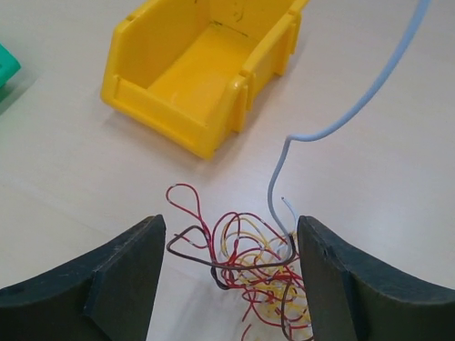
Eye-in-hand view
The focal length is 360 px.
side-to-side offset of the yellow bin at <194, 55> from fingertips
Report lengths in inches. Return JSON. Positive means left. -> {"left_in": 1.9}
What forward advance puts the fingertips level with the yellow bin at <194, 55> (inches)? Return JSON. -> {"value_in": 10.8}
